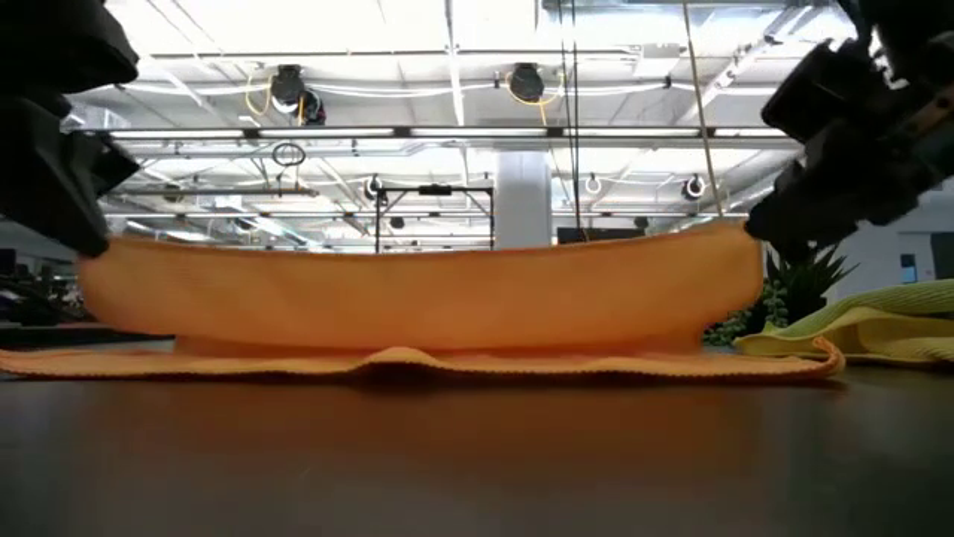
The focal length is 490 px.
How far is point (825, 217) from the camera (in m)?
0.283
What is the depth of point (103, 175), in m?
0.344
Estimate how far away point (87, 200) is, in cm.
26.8
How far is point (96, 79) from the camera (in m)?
0.289
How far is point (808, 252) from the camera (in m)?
0.378
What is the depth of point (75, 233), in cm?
25.3
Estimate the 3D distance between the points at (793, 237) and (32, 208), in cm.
42.8
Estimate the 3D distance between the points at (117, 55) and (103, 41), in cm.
2.0
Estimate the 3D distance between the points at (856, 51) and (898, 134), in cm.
6.2
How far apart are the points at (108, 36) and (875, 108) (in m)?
0.442
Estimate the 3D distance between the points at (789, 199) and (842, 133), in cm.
4.5
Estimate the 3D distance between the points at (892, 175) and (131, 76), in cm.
44.1
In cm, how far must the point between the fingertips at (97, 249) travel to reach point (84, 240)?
0.8
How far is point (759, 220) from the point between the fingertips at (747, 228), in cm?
0.8
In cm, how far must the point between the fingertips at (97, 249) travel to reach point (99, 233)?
0.9
